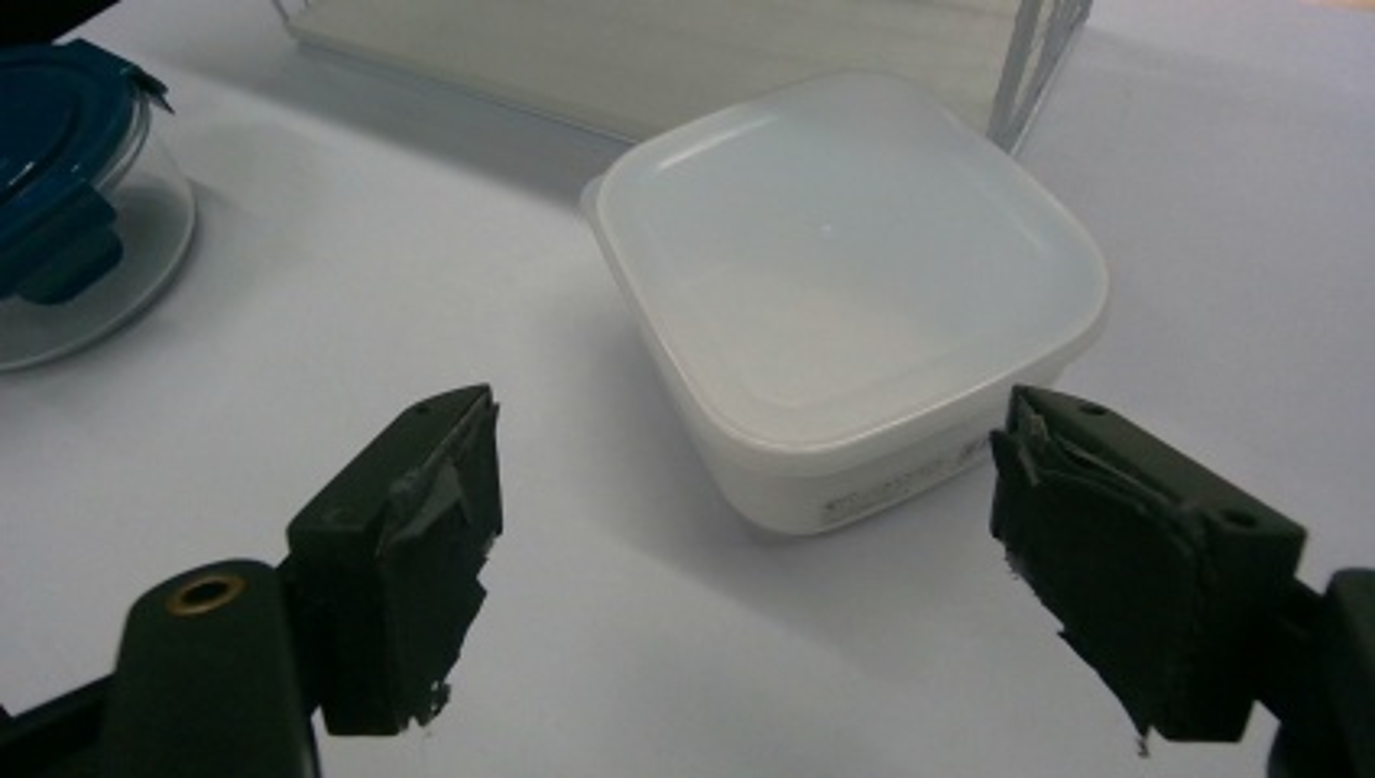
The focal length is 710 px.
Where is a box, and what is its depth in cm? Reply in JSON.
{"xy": [844, 277], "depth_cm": 18.3}
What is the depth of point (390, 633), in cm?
6.6
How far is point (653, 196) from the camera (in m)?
0.208
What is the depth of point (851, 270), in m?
0.184
